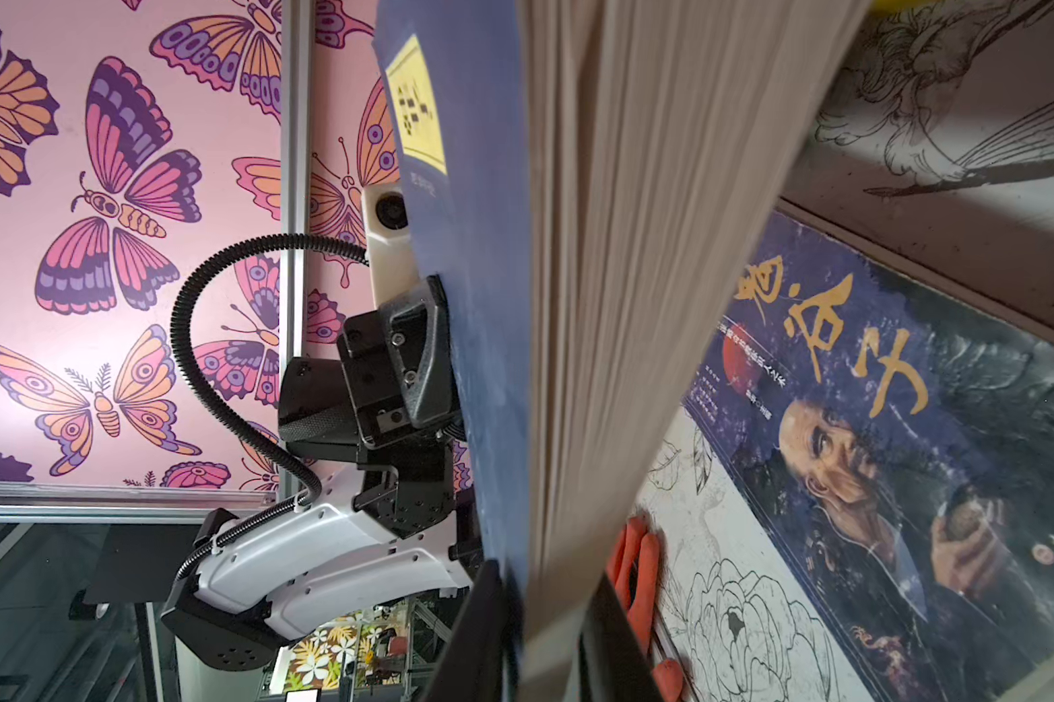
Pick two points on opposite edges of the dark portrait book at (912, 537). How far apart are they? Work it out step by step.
Actual span ≈ 14.7 cm
Edge pixels: (851, 661), (1021, 317)
Span in the image = √((1021 − 851)² + (661 − 317)²) = 384 px
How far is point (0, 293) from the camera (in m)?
0.586
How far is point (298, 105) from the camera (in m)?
0.547
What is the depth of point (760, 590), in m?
0.281
